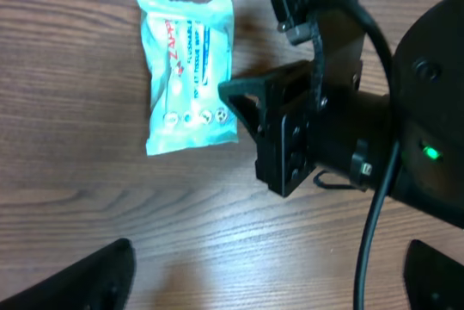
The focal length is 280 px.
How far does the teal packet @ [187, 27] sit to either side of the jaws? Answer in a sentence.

The off-center distance of the teal packet @ [187, 27] from the gripper centerline is 0.061 meters to the left.

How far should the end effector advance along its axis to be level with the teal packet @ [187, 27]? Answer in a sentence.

Along where the gripper points, the separation between its tips and the teal packet @ [187, 27] is 0.171 meters.

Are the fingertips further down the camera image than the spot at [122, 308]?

No.

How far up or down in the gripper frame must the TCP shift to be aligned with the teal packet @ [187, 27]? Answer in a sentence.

The up/down offset of the teal packet @ [187, 27] from the tool axis, in the gripper frame, is 0.067 meters up.

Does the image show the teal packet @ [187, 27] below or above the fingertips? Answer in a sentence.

The teal packet @ [187, 27] appears above the fingertips in the image.

